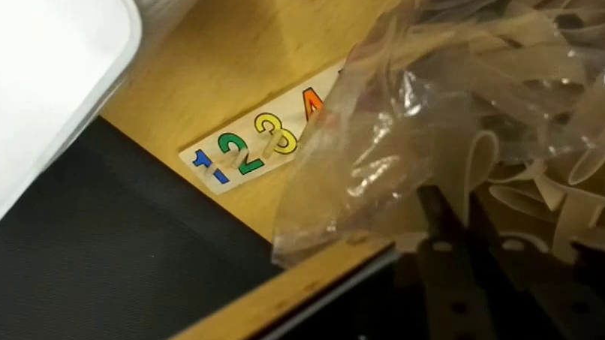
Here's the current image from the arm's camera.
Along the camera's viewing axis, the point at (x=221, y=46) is 42.2cm out.
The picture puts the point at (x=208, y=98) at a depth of 45.7cm.
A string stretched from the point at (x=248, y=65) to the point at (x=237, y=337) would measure 34.7cm.
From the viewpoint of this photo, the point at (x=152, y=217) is 52.1cm away.
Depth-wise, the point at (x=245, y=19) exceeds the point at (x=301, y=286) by 29.0cm.
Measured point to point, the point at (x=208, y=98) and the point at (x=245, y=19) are 8.4cm apart.
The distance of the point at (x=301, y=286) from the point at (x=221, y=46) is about 33.8cm.
